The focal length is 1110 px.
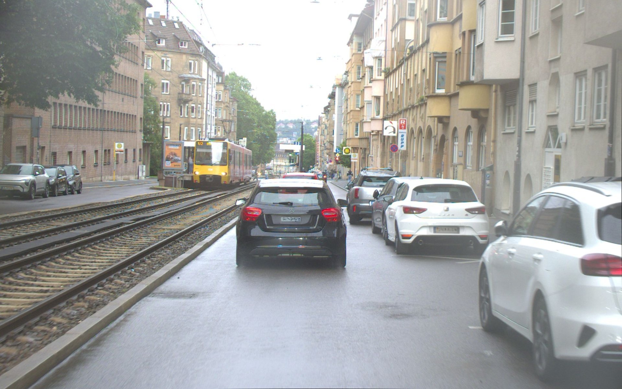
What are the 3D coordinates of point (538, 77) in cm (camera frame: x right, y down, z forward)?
(660, -321, 3184)

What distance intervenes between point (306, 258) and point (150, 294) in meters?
4.28

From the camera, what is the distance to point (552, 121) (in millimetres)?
29973

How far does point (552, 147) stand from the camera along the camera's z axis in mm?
29879

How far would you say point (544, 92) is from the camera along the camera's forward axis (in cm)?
3142

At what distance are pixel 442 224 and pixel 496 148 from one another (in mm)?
20703

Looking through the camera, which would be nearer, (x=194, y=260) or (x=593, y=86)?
(x=194, y=260)

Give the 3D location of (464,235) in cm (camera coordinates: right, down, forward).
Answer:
(286, 82, 2040)

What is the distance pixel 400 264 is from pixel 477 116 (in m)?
26.3

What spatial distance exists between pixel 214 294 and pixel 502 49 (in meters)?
21.4

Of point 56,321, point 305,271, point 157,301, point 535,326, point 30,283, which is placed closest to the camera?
point 535,326

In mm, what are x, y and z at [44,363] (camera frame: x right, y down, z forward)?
(-1984, 1284, 8318)

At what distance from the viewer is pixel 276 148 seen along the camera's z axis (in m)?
17.0

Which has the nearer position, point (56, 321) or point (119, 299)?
point (56, 321)

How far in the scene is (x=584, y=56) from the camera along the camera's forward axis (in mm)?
26619

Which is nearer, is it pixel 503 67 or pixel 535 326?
pixel 535 326

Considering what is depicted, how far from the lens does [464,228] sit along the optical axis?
20418 mm

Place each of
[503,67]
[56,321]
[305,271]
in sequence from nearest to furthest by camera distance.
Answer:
[56,321]
[305,271]
[503,67]

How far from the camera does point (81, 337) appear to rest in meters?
9.53

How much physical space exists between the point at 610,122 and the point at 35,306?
15.2 meters

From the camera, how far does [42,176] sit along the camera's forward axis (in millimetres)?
49015

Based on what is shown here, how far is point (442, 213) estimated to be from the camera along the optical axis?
20500mm

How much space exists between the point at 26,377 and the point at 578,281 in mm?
3874
